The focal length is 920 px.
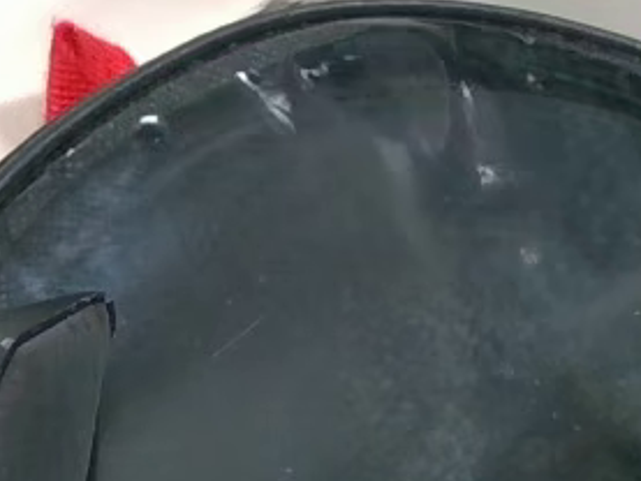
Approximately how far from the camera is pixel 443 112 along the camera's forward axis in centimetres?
14.3

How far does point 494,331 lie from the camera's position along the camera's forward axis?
12.1 centimetres

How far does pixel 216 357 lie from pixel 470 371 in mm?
32

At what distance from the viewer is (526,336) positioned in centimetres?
12.2

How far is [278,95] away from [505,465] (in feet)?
0.207

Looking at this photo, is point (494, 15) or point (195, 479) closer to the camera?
point (195, 479)

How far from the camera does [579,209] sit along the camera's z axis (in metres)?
0.137

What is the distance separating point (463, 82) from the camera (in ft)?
0.480

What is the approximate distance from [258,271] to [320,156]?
0.023m

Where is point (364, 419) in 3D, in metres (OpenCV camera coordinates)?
(0.005, 0.022, 0.110)

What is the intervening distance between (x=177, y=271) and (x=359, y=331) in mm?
25

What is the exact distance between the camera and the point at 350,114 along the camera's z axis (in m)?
0.140

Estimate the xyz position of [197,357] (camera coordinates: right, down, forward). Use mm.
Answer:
(-15, 14, 112)

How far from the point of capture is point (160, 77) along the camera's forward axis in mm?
131

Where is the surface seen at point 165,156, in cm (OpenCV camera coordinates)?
(-2.2, -1.2, 12.8)

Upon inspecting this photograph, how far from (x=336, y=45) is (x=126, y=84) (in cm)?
3.4

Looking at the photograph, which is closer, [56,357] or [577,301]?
[56,357]

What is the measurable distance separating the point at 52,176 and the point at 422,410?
5.6cm

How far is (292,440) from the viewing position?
10.7cm

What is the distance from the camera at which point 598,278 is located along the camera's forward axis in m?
0.130
